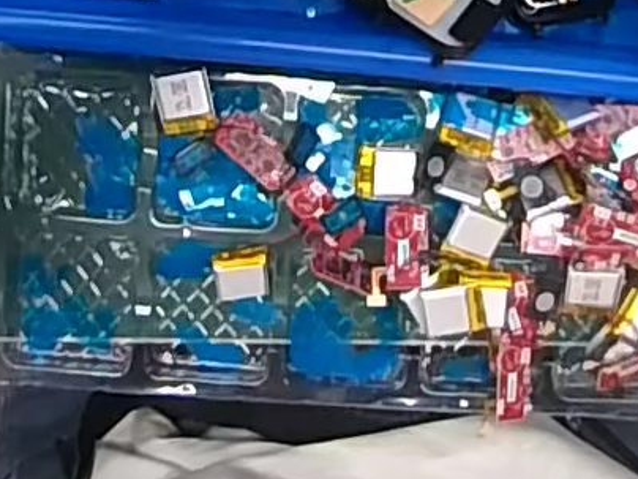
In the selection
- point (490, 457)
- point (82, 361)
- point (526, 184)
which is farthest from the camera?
point (490, 457)

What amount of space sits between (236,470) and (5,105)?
0.179 metres

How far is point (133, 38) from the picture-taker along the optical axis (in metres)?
0.309

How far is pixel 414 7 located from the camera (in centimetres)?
28.6

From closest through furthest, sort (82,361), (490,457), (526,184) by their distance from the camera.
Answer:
(526,184) → (82,361) → (490,457)

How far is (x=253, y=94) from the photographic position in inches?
12.73

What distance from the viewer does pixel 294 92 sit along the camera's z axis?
314 mm

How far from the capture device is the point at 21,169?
328mm

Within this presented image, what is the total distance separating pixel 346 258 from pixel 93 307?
9.5cm

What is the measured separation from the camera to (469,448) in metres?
0.392

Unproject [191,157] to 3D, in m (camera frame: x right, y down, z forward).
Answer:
(-0.045, -0.029, 0.322)

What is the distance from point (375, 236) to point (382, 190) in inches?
0.64

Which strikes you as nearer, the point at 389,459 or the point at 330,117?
the point at 330,117

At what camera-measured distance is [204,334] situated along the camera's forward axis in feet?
1.105

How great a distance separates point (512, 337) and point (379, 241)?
59mm

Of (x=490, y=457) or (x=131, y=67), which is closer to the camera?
(x=131, y=67)

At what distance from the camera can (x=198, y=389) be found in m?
0.332

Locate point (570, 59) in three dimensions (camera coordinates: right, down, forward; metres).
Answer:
(0.085, -0.061, 0.308)

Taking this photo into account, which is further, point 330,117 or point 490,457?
point 490,457

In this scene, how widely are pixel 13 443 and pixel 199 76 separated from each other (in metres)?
0.348

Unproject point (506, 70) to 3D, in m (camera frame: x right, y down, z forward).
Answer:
(0.061, -0.056, 0.301)

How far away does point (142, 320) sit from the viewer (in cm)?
33.6

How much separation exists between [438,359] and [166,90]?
13.7 cm
